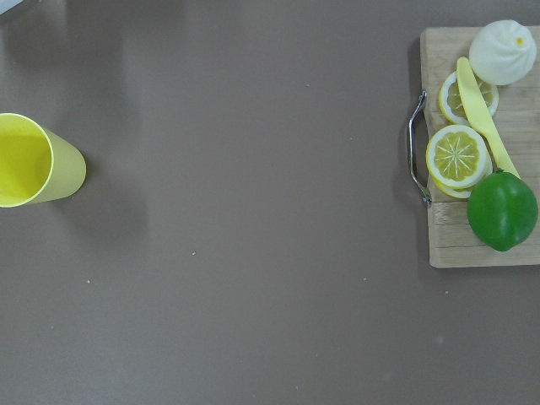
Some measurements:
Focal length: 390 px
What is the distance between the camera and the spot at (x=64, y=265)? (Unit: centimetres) About 38.5 cm from the camera.
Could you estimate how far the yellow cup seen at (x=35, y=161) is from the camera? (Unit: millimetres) Around 376 mm.
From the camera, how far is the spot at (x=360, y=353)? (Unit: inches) 15.2 in.
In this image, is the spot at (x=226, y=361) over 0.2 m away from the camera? Yes.
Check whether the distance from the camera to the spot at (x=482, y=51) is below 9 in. No.
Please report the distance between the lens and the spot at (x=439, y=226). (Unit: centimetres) Estimated at 37.6 cm.
